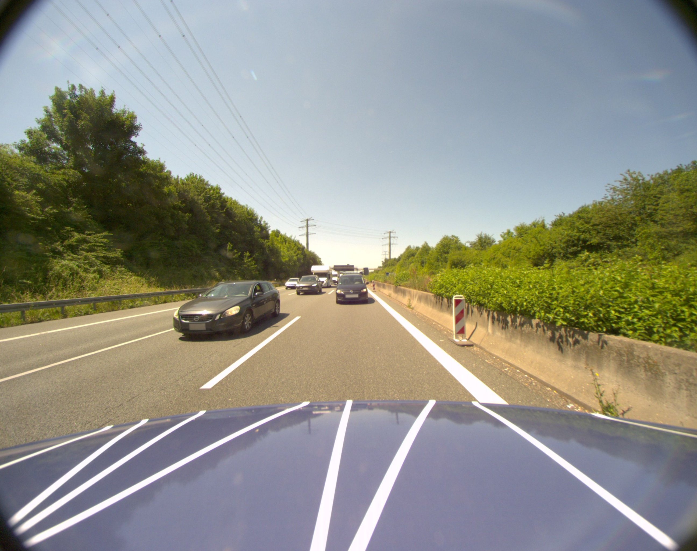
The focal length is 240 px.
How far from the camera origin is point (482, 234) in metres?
62.9

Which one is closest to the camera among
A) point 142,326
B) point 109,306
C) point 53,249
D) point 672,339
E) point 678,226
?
point 672,339

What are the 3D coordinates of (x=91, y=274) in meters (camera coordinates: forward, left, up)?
(15.97, 16.87, 0.26)

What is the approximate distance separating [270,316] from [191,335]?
3.03m

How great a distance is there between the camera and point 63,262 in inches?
588

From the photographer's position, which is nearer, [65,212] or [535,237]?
[65,212]

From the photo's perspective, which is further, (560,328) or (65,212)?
(65,212)

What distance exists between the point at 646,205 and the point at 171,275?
154 feet

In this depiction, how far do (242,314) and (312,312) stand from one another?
4993 mm

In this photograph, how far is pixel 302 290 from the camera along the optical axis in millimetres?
20287

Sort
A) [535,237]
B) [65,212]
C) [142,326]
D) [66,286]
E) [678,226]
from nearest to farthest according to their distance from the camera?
[142,326]
[66,286]
[65,212]
[678,226]
[535,237]

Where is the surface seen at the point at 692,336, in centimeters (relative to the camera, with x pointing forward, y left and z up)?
(231, -324, -55)

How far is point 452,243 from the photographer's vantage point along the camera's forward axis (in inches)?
2832

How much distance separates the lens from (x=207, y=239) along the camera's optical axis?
3558 centimetres

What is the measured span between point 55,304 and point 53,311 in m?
0.66

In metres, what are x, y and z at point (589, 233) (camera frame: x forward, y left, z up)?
(28.13, -27.57, 5.13)

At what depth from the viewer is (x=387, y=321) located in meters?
8.77

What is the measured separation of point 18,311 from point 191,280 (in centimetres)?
1680

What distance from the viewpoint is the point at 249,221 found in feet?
152

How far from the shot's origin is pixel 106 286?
52.0 ft

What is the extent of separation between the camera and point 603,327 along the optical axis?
2760 mm

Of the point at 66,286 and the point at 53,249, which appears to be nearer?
the point at 66,286

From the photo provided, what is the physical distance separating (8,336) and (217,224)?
116ft
